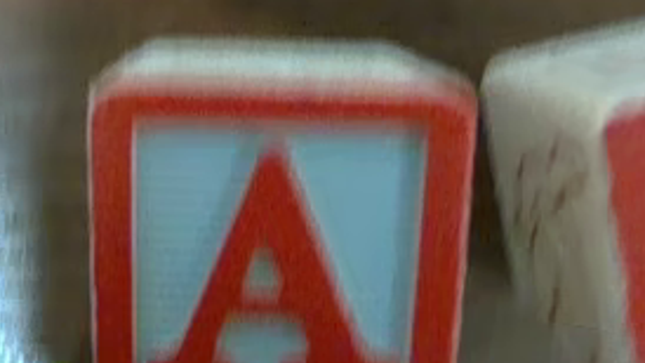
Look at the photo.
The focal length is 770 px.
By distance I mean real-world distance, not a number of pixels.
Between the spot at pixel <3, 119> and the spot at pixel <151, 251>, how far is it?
about 3.7 cm
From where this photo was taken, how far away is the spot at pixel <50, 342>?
about 9.3 cm
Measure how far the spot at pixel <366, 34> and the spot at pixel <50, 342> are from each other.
about 5.4 cm
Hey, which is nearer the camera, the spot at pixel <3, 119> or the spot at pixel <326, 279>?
the spot at pixel <326, 279>
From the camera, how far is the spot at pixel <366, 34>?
about 8.7 cm
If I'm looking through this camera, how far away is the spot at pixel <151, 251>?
about 6.0 cm
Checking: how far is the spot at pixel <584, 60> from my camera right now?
about 8.0 cm
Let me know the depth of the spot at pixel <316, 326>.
about 6.2 cm
